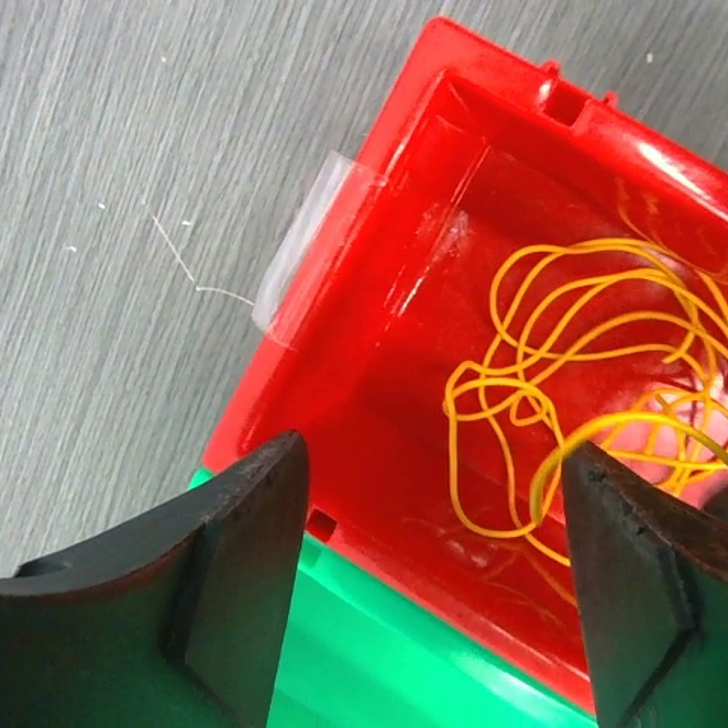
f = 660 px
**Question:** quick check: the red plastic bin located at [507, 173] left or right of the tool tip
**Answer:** right

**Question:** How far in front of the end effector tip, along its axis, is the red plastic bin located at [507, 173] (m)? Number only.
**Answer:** 0.101

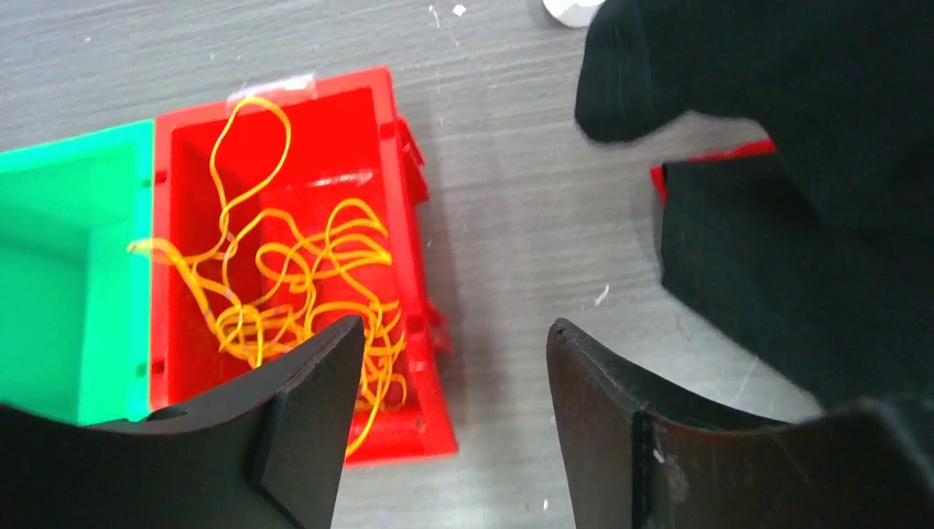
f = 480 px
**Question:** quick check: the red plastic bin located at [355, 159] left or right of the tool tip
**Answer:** left

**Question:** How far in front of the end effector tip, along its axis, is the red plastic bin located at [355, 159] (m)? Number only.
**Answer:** 0.146

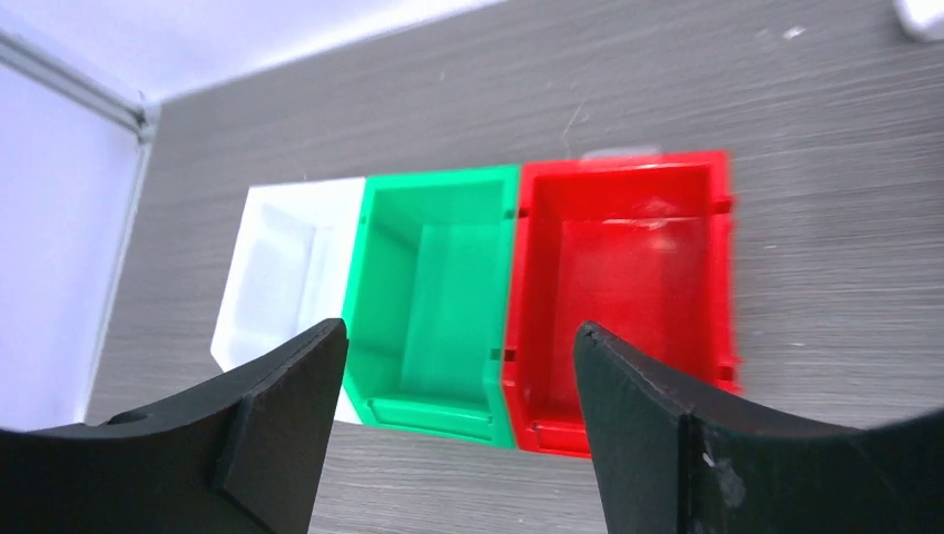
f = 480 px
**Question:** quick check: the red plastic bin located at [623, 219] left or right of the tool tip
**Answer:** right

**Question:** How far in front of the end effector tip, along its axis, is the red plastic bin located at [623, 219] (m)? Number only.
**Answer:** 0.174

